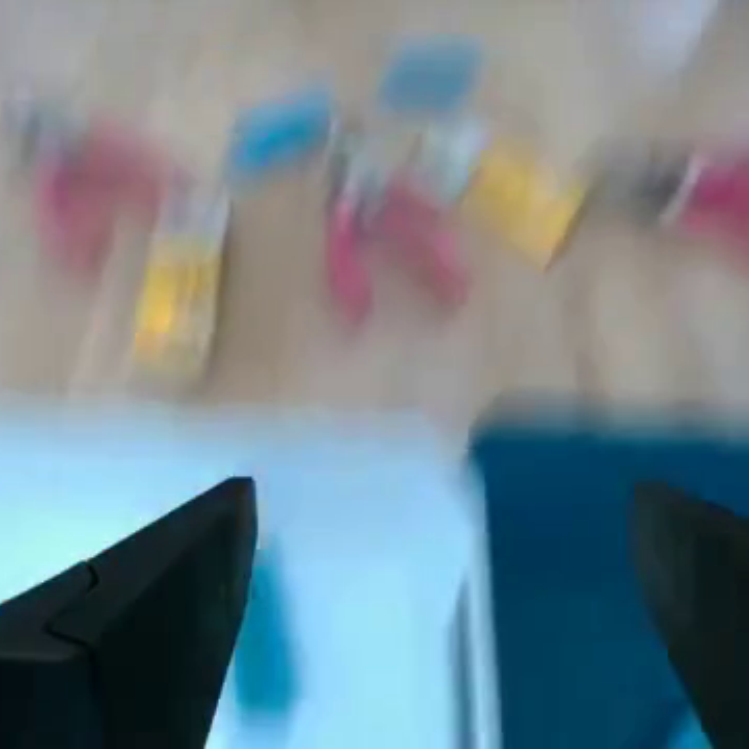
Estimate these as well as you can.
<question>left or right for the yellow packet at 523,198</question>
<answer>right</answer>
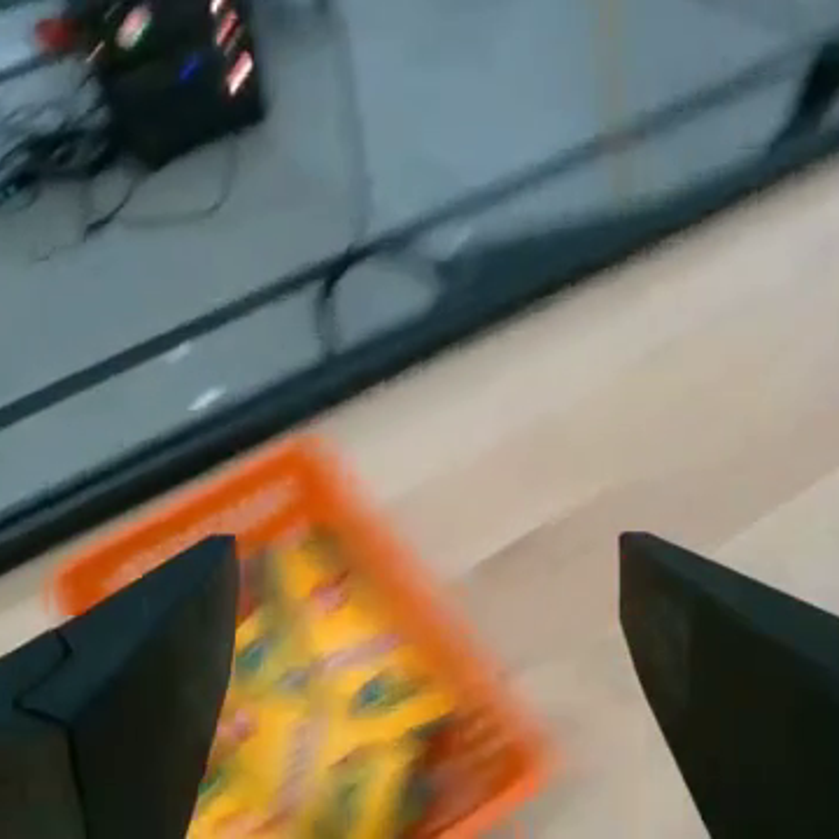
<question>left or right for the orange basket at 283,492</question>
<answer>left</answer>
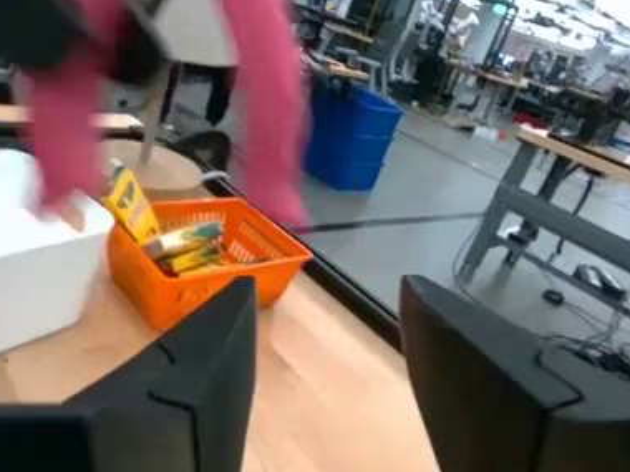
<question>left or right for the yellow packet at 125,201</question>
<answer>left</answer>
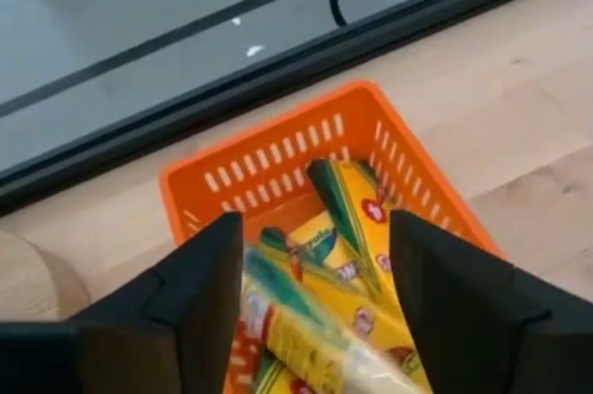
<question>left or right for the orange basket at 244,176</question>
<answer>left</answer>
